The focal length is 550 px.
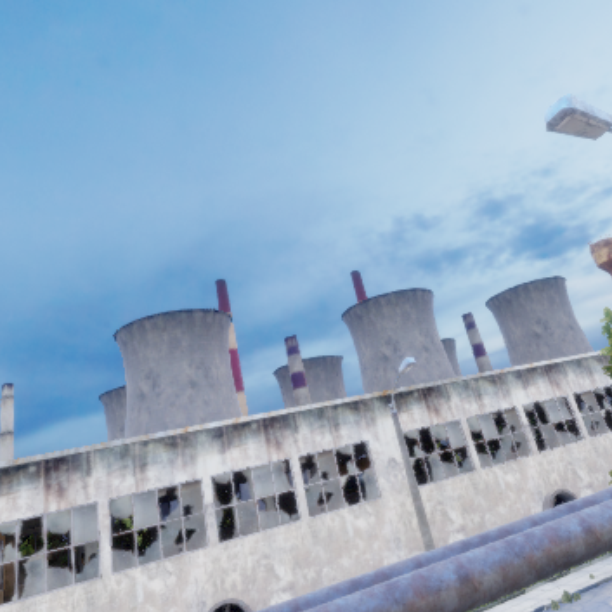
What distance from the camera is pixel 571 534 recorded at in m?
8.21

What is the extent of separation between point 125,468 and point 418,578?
19.7 m

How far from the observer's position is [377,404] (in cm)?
2968

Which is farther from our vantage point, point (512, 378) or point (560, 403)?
point (560, 403)

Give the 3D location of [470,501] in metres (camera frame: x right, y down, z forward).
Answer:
(8.41, 9.55, 29.68)

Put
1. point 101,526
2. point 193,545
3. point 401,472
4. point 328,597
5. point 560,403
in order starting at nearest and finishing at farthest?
point 328,597
point 101,526
point 401,472
point 193,545
point 560,403

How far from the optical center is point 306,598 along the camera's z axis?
7.91 m

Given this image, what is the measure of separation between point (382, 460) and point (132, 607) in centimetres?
1208

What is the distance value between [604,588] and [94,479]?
21874 mm

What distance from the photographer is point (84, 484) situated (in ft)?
79.1

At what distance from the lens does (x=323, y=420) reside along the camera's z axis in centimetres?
2840

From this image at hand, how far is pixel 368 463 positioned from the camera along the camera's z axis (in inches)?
1421

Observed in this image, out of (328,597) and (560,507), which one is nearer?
(328,597)

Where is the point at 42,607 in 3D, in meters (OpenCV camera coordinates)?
(-9.26, 10.42, 22.52)

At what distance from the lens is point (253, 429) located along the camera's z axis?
27128 millimetres

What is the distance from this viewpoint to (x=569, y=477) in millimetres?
32237

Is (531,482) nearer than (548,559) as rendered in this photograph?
No

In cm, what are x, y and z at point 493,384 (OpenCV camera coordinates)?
(1088, 426, 3264)

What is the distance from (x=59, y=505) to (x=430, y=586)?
65.8ft

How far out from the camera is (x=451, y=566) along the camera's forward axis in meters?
7.58

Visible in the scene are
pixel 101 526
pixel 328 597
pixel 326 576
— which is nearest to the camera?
pixel 328 597

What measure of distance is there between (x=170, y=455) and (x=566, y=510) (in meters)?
19.0

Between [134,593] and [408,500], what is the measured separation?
12534mm
